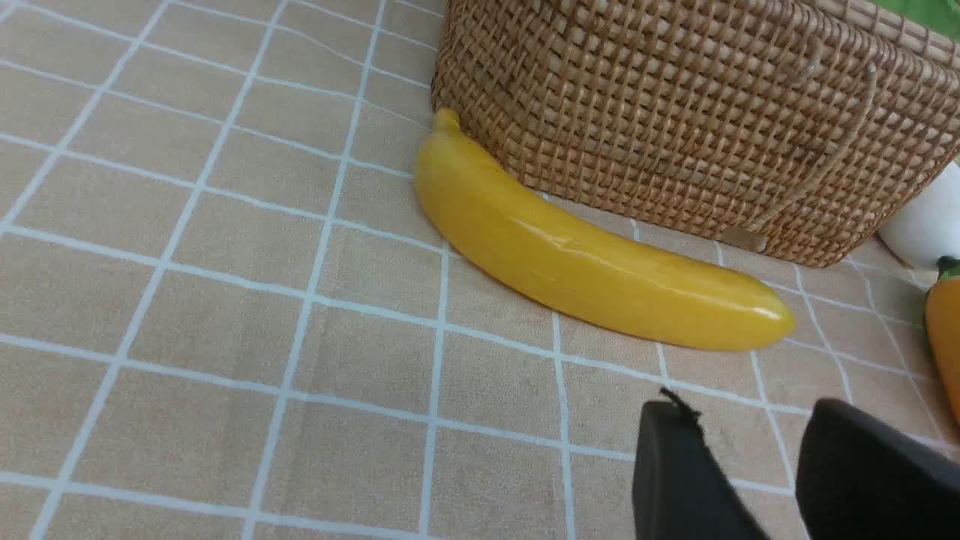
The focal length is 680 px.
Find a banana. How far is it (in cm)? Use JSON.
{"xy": [592, 262], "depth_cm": 25.6}
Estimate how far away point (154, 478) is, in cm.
18.5
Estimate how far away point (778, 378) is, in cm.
30.8
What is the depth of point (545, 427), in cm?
24.7
